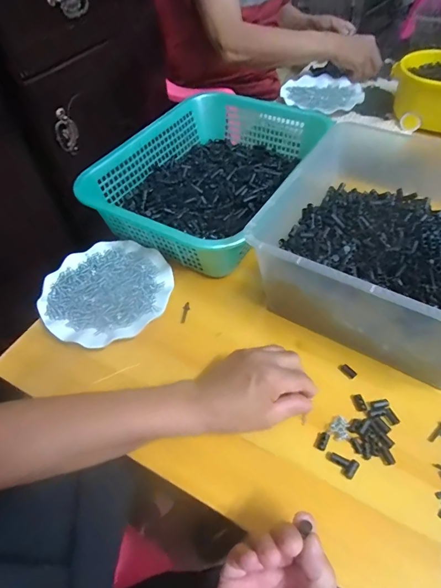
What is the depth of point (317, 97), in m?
0.88
